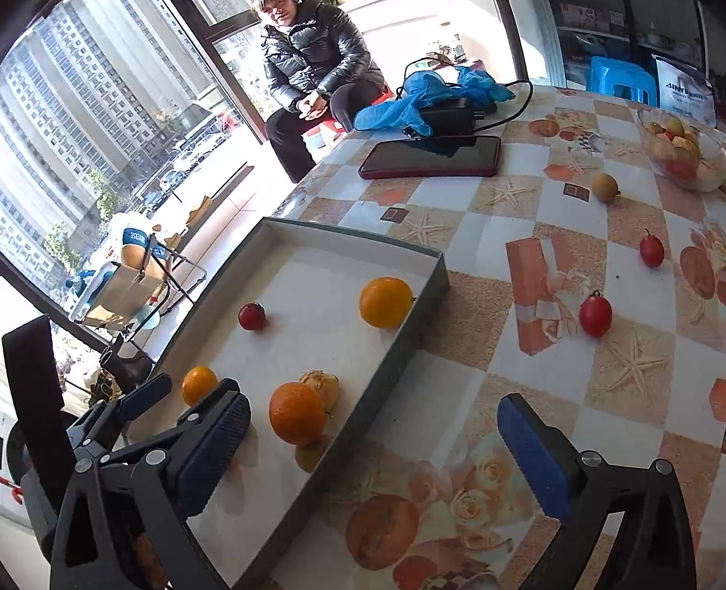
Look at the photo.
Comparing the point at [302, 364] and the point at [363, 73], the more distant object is the point at [363, 73].
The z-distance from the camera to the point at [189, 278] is 148 centimetres.
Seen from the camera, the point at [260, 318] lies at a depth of 25 centimetres.
